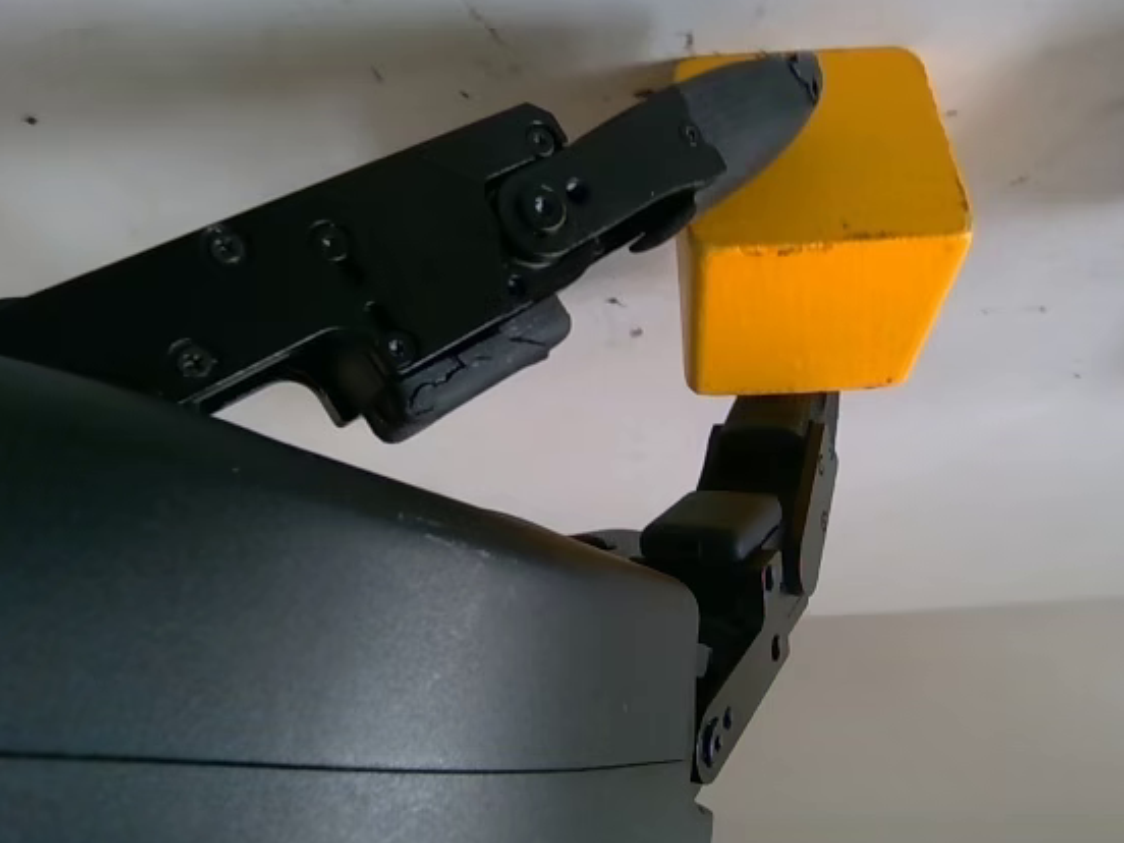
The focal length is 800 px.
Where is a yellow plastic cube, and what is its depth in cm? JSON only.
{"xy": [829, 227], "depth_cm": 12.8}
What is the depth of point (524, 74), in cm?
15.5
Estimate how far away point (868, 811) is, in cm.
62.8
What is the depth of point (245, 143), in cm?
16.9
